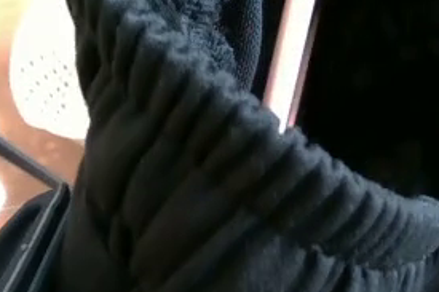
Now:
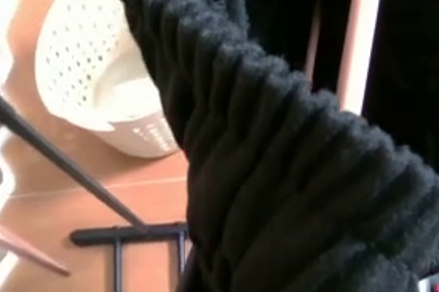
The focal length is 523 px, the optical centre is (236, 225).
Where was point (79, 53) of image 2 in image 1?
[54, 61]
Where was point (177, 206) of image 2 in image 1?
hidden
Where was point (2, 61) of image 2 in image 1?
out of view
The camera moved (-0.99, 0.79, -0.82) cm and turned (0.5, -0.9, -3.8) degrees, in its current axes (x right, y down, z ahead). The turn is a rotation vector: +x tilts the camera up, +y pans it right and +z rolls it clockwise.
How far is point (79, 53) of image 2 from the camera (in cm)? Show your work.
In image 1: (54, 61)
Lens distortion: small
Without the rotation = (54, 61) rotated by (-0.5, 0.9, 3.8) degrees = (75, 56)
Parallax in x = 75 - 79 = -4 px, too small to triangulate
Depth by eye ≈ 135.2 cm
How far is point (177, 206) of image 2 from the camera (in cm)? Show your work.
In image 1: hidden, so can't triangulate
Depth by eye ≈ 139.2 cm
